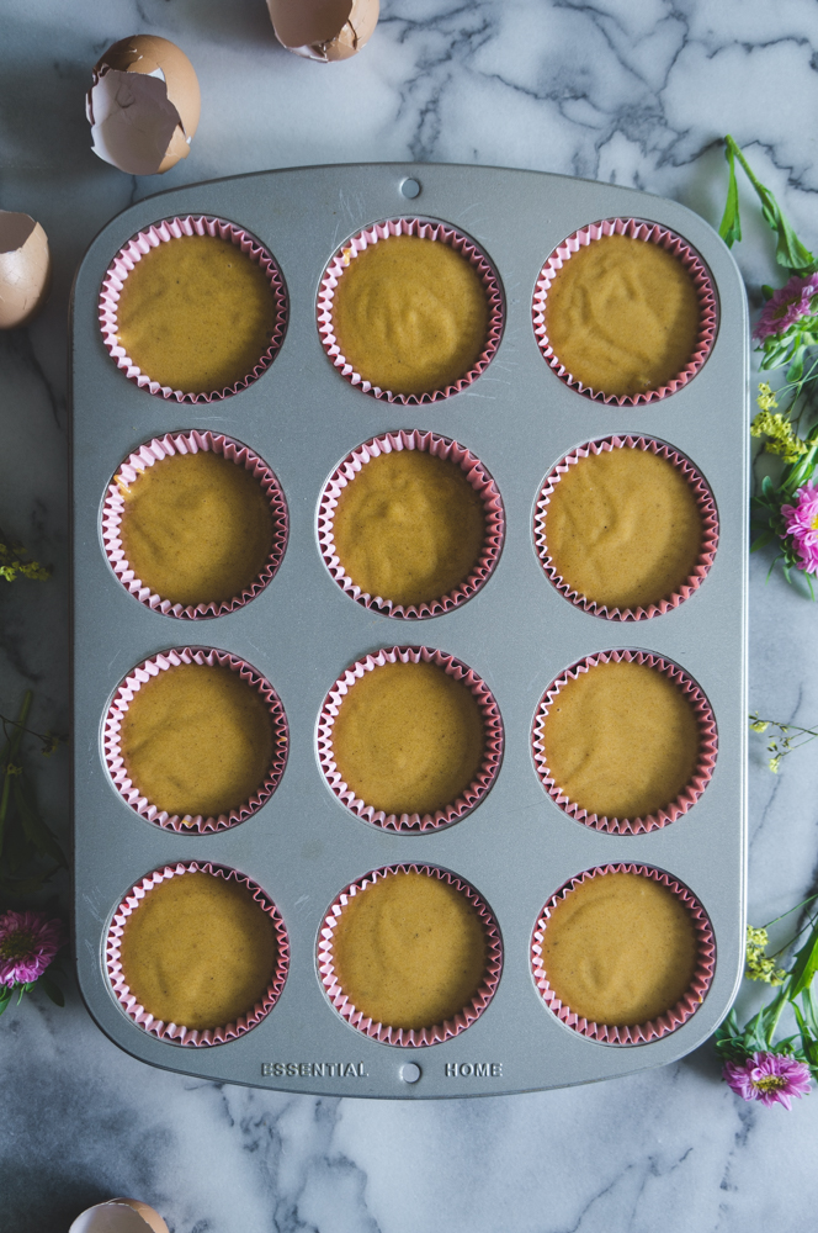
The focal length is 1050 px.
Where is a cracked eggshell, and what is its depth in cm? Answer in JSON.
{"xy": [143, 105], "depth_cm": 39.7}
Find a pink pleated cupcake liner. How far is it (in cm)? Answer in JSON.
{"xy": [134, 789], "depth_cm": 39.8}
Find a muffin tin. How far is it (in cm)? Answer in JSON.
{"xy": [352, 630], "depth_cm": 39.4}
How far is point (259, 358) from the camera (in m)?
0.40
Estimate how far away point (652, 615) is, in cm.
39.5
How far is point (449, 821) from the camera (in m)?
0.40
